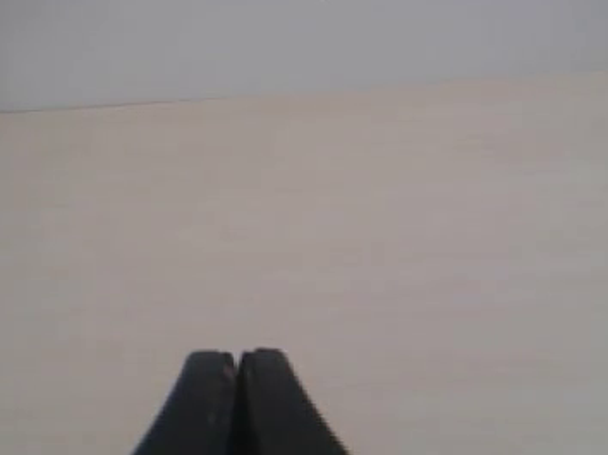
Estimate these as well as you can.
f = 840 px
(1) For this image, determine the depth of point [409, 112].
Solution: 65.7 cm
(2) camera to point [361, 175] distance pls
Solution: 57.3 cm
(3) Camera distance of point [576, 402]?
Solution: 39.9 cm
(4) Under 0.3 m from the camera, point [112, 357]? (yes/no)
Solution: no
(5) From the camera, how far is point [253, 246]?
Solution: 50.1 cm
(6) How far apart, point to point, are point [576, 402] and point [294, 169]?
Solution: 25.2 cm
